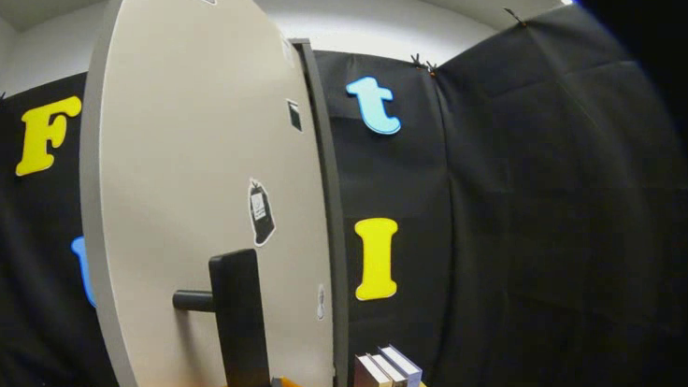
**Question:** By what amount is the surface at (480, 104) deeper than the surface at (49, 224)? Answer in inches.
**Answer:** About 18 inches further away.

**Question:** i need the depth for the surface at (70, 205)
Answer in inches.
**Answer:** Roughly 27 inches from the viewpoint.

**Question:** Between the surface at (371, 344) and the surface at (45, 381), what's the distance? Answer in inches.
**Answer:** It's about 49 inches.

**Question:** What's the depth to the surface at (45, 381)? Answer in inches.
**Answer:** Roughly 18 inches from the viewpoint.

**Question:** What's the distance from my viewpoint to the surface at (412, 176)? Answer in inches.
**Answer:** Its depth is about 46 inches.

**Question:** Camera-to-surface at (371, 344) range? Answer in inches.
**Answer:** 39 inches or so.

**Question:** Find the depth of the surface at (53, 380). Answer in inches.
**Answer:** Looks like 18 inches.

